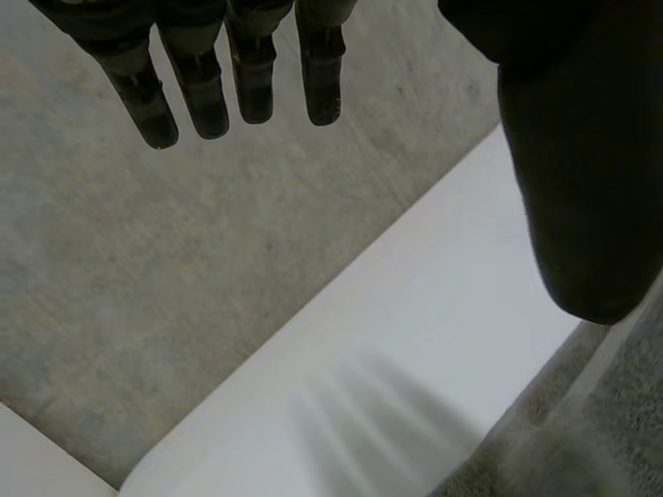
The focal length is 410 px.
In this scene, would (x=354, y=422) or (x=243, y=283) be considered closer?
(x=354, y=422)

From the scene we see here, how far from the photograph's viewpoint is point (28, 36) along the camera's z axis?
0.460 m

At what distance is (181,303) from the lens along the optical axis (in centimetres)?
54.1

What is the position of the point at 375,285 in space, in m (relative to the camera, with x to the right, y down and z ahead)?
(0.053, 0.041, 0.506)

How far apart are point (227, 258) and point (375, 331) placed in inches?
9.56

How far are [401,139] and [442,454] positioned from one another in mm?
480

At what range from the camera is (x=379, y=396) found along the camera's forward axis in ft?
1.112

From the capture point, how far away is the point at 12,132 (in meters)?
0.463

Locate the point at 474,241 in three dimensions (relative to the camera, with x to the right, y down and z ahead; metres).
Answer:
(0.156, -0.011, 0.444)

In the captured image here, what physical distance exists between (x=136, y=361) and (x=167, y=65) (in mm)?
383

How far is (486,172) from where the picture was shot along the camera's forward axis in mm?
566

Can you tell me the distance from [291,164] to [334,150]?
0.068 metres

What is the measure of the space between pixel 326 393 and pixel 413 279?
0.529 ft

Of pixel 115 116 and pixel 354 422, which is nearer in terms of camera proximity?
pixel 354 422

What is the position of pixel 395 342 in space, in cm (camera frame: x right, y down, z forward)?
(6.0, 8.6, 38.6)

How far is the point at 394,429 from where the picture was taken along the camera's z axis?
0.990 ft

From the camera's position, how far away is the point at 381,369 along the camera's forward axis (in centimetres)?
36.5

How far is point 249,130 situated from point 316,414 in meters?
0.375

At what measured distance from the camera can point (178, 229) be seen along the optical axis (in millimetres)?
532

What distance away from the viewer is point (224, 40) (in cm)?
52.8
